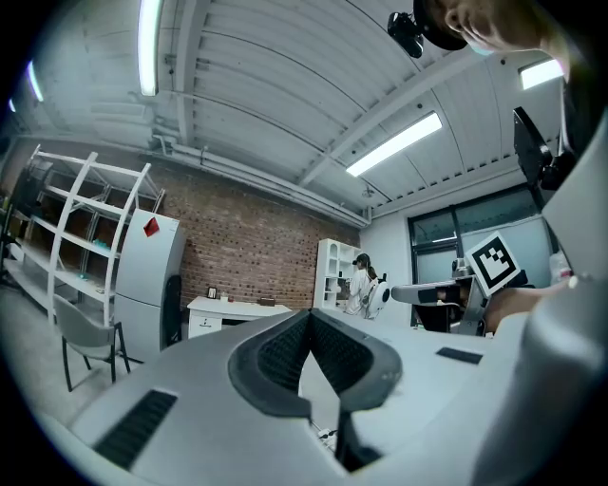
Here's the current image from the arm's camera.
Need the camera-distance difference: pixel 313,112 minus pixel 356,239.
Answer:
-6.5 feet
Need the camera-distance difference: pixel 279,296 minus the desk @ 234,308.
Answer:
2.3 feet
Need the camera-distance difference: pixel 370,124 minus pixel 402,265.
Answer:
-3.8 feet
